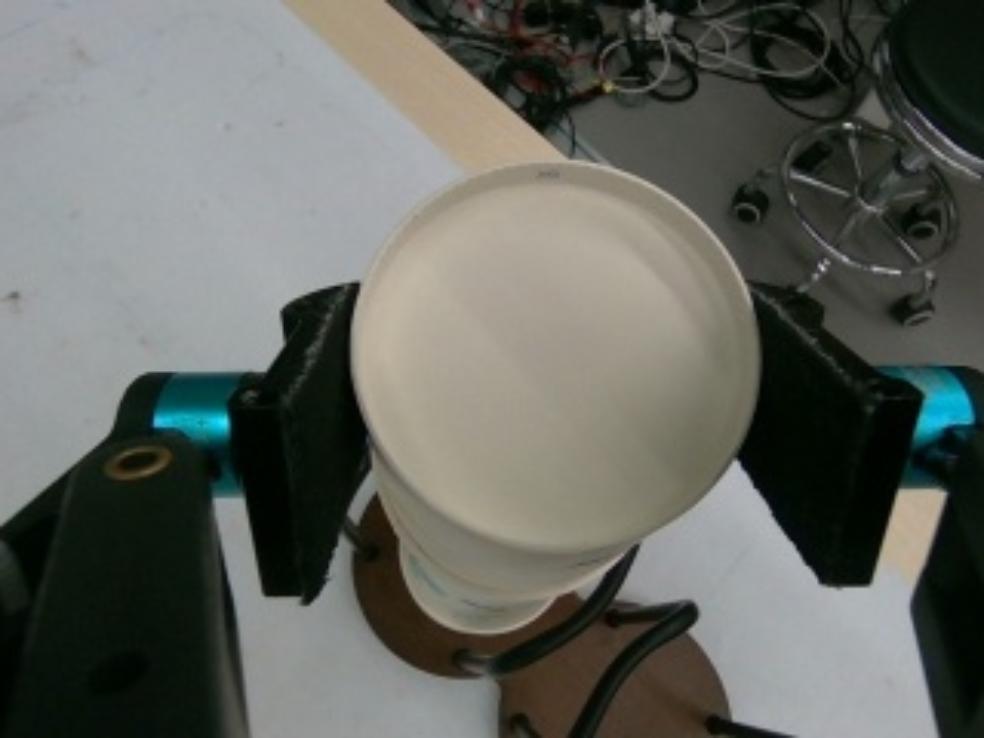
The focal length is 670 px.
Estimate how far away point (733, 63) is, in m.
1.429
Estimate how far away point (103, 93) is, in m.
0.411
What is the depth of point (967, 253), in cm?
131.3
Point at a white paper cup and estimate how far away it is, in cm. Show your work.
Pixel: (558, 339)
Edge pixels: (366, 420), (755, 329)
Size in pixels = sqrt((755 - 366)**2 + (420 - 329)**2) = 400 px
Real size ~ 5.6 cm
Distance from the camera = focal length * real size / size in pixels = 670 * 5.6 / 400 = 9.4 cm
